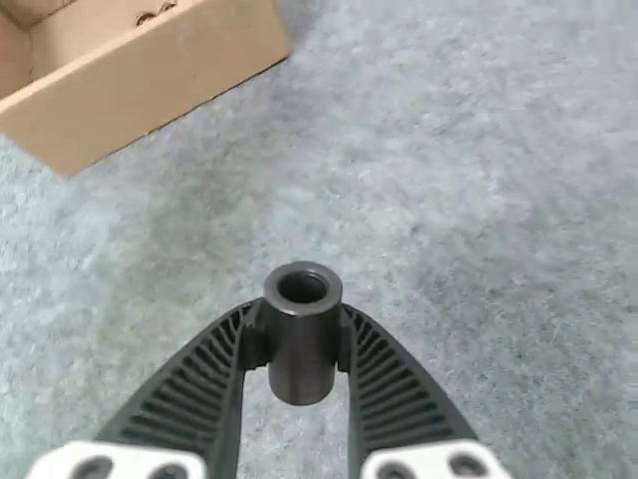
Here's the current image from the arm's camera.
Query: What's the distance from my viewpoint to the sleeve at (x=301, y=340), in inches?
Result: 4.5 inches.
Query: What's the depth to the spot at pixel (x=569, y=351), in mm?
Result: 214 millimeters, roughly.
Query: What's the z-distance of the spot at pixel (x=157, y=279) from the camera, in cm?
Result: Approximately 27.1 centimeters.
